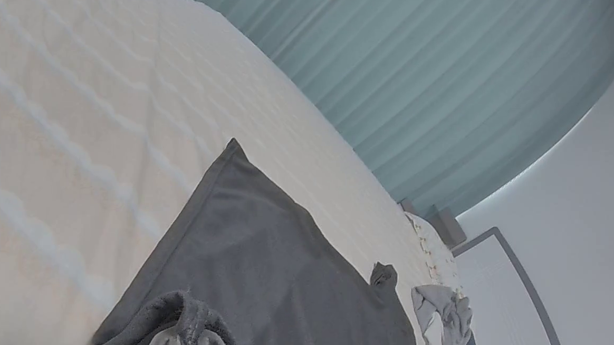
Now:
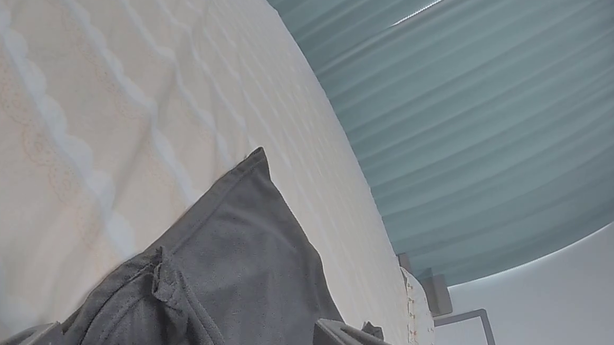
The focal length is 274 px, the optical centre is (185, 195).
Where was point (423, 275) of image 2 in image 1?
[429, 213]
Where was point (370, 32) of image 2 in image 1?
[310, 7]
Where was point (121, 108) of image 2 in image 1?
[122, 137]
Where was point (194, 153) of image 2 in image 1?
[183, 156]
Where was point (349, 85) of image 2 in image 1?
[307, 58]
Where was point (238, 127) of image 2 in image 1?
[211, 127]
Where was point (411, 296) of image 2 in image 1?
[421, 235]
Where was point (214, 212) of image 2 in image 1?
[209, 194]
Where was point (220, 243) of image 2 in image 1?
[221, 215]
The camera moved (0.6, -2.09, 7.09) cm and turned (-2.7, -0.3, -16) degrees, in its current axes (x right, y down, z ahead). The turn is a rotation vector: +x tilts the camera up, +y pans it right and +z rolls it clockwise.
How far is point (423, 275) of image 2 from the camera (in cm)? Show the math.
Same point in image 1: (429, 213)
Lens distortion: too large to triangulate
Estimated depth ≈ 148.6 cm
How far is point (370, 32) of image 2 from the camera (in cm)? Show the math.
Same point in image 1: (310, 7)
Lens distortion: too large to triangulate
Estimated depth ≈ 111.4 cm
